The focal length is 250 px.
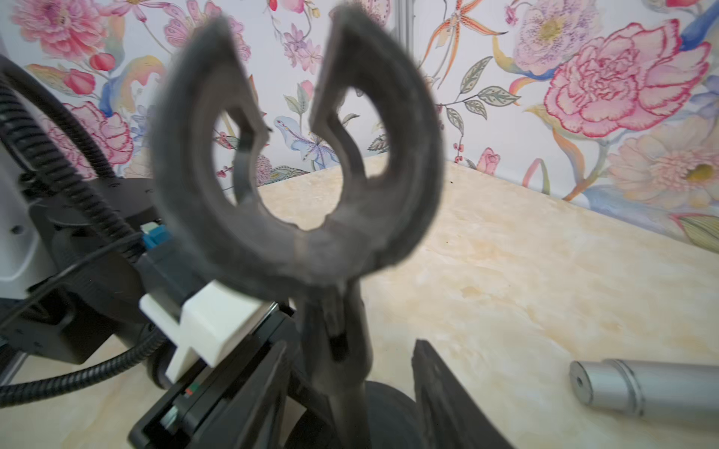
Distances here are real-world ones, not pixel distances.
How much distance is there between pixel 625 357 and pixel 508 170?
377 mm

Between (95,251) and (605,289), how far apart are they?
0.406 meters

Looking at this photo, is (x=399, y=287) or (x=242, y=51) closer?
(x=399, y=287)

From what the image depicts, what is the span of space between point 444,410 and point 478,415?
0.039 feet

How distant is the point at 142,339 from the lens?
0.523 ft

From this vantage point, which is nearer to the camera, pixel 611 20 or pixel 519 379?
pixel 519 379

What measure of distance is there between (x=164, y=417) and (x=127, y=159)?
575 mm

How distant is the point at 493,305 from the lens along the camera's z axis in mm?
255

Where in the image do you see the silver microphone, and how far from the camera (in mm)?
(645, 389), 159 mm

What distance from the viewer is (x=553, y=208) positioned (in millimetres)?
380

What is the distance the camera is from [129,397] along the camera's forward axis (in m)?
0.219

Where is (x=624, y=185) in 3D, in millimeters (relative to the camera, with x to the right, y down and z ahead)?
(393, -40, 360)

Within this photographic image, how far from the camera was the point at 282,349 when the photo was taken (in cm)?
9.5

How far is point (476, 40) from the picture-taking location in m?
0.495

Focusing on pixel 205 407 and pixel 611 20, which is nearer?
pixel 205 407

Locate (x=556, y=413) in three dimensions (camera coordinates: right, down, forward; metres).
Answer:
(0.146, 0.132, 0.179)

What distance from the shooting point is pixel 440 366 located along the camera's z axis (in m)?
0.079

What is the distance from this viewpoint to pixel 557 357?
0.682 ft
